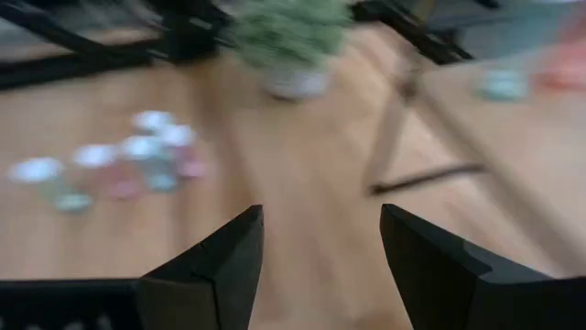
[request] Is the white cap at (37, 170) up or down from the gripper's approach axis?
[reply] Down.
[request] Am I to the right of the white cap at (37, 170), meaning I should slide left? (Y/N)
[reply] Y
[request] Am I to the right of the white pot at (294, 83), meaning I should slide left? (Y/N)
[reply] Y
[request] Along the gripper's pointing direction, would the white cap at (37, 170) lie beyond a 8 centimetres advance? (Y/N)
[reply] Y
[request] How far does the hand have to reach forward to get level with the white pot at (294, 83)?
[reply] Approx. 0.302 metres.
